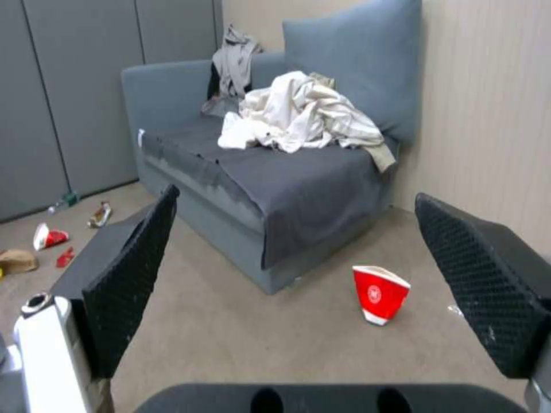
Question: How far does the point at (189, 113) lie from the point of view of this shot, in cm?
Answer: Approximately 178.6 centimetres.

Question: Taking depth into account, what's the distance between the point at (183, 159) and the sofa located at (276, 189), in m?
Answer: Roughly 0.508 metres in a straight line.

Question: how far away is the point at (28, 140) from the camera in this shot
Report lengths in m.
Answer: Close to 1.471 metres.

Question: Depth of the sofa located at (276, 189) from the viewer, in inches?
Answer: Roughly 30.8 inches from the viewpoint.

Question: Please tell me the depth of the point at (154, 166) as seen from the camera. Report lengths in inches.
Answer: About 58.6 inches.

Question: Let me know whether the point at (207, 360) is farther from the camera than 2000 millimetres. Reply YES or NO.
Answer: NO

